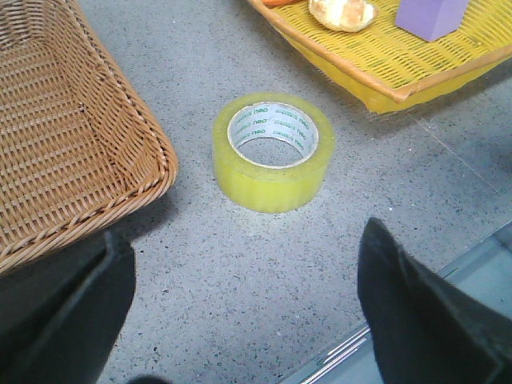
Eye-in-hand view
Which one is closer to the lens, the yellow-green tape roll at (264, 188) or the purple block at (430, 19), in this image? the yellow-green tape roll
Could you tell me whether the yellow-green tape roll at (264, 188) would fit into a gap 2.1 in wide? no
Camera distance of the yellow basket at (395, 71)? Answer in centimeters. 46.7 cm
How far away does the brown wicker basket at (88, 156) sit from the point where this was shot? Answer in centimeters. 36.2 cm
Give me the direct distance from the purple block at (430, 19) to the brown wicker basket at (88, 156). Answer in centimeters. 42.9 cm
